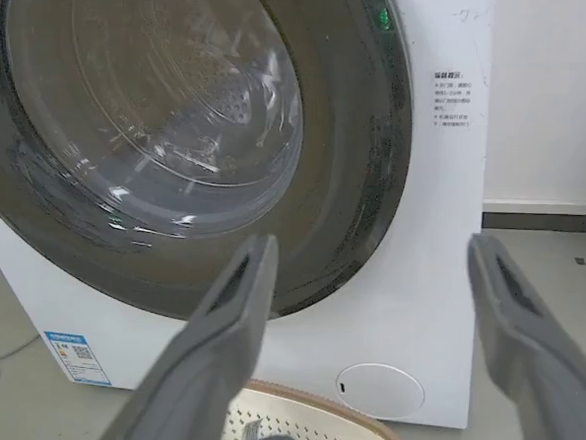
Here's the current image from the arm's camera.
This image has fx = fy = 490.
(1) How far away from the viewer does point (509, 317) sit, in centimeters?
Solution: 8.0 cm.
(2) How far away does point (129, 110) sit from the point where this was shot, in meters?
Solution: 0.545 m.
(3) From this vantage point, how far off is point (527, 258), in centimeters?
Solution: 89.9 cm.
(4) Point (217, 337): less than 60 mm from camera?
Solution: No.
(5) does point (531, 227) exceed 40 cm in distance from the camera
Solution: Yes.
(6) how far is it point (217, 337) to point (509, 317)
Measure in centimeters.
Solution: 5.1 cm.
